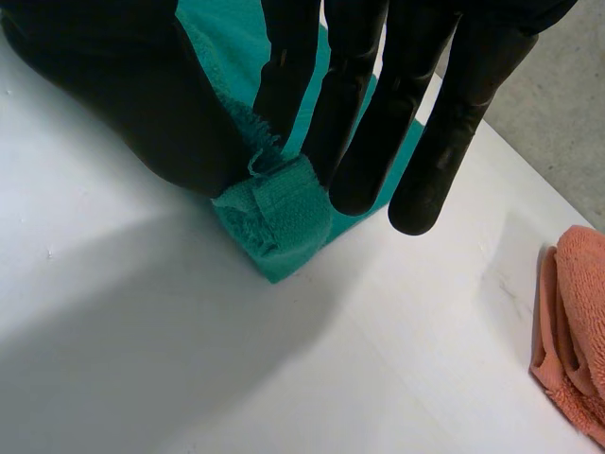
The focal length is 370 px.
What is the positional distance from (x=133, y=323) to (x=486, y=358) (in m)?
0.205

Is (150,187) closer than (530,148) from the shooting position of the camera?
Yes

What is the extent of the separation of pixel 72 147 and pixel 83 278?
0.067 meters

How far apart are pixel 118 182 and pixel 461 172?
34.9cm

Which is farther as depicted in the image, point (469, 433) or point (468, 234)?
point (468, 234)

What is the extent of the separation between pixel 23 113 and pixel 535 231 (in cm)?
46.4

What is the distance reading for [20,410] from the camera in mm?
107

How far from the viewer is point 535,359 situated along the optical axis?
25.1cm

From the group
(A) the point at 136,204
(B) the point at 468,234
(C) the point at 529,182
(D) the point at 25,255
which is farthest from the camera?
(C) the point at 529,182

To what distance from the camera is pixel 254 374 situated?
14.9cm

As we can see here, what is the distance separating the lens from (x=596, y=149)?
0.541 meters

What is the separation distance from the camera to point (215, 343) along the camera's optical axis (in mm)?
148

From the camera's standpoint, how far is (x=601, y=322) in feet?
0.777

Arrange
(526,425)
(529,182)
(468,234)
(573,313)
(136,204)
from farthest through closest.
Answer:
(529,182) > (468,234) > (573,313) > (526,425) > (136,204)

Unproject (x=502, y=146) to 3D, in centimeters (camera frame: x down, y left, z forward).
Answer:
(-12.0, -31.4, 57.2)

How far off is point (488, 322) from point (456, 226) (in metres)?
0.090

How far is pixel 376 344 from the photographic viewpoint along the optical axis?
191 mm

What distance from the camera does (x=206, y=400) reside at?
5.25 inches

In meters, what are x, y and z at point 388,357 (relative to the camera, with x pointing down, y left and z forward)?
(0.068, -0.045, 0.189)

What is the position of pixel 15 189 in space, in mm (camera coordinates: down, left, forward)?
(-13, 110, 144)

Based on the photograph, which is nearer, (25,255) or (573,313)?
(25,255)

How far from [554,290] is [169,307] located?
31.0 cm

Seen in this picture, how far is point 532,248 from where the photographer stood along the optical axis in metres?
0.376
